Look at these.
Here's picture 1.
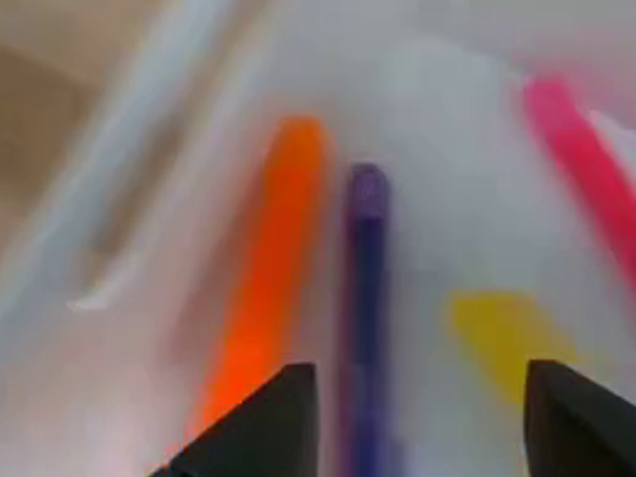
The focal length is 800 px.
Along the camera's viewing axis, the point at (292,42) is one hundred seventy-four millimetres out.
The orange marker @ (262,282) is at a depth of one hundred sixty-one millimetres.
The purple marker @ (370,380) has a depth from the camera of one hundred sixty-one millimetres.
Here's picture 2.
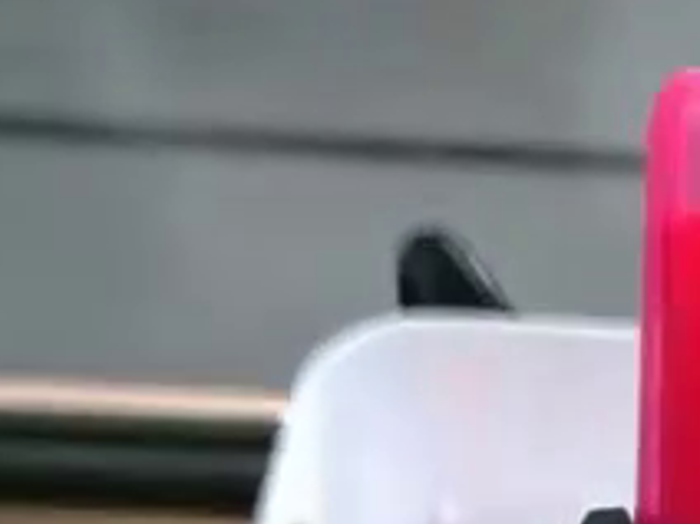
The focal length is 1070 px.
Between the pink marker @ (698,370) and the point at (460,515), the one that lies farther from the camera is the point at (460,515).
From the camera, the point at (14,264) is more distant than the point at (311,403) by one thousand five hundred eighty-two millimetres.
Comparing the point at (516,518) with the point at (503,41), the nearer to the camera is the point at (516,518).
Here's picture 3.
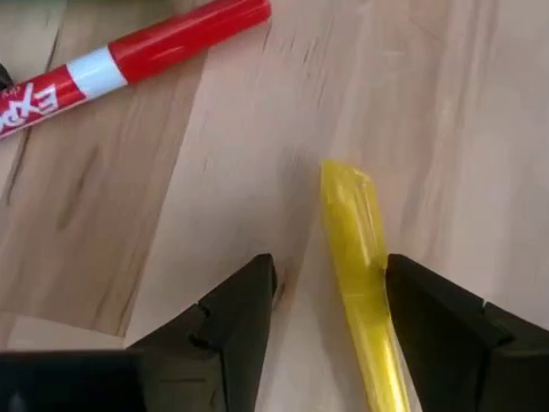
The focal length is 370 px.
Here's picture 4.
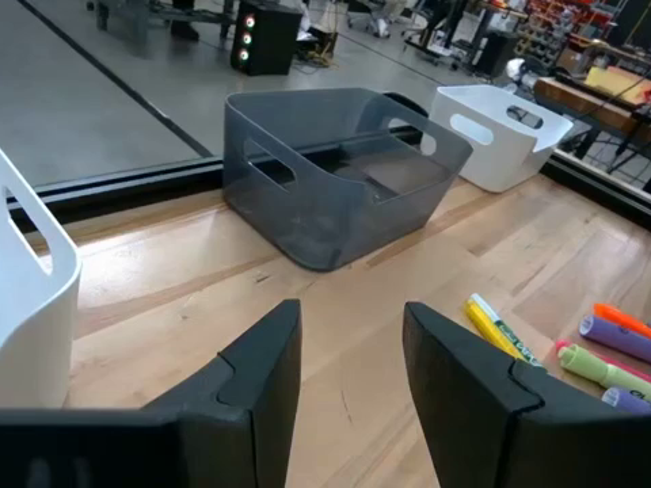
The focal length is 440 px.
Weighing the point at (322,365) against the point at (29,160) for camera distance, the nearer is the point at (322,365).
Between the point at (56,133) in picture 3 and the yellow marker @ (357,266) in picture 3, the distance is seventy-seven millimetres.
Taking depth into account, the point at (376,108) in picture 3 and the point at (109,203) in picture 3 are sixty-seven millimetres apart.
